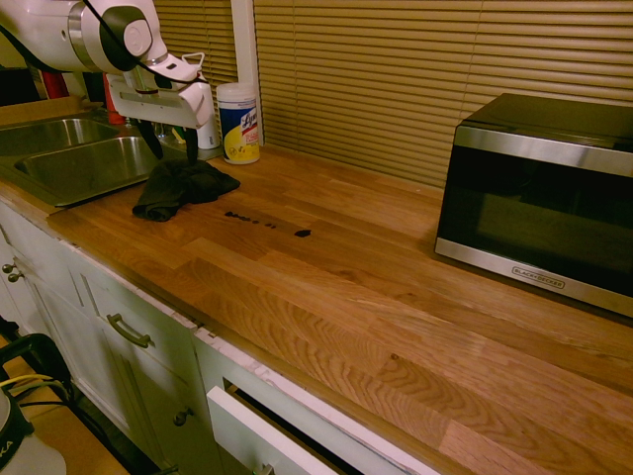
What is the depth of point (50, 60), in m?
0.57
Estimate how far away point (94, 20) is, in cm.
53.3
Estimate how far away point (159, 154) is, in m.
0.83
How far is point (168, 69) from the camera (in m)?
0.67
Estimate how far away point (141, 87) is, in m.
0.68
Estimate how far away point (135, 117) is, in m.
0.77
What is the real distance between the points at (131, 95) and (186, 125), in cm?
12.0
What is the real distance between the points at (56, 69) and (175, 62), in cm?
18.2
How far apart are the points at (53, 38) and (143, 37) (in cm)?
11.8
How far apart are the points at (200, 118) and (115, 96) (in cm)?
18.5
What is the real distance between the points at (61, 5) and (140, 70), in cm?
13.5
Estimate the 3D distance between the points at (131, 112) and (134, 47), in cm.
21.2
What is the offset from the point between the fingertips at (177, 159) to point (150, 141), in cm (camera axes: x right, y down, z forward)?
-4.6, -3.4, -2.5
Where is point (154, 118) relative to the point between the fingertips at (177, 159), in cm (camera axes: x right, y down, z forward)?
-1.5, -6.3, -8.1
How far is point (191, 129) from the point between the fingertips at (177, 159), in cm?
10.6
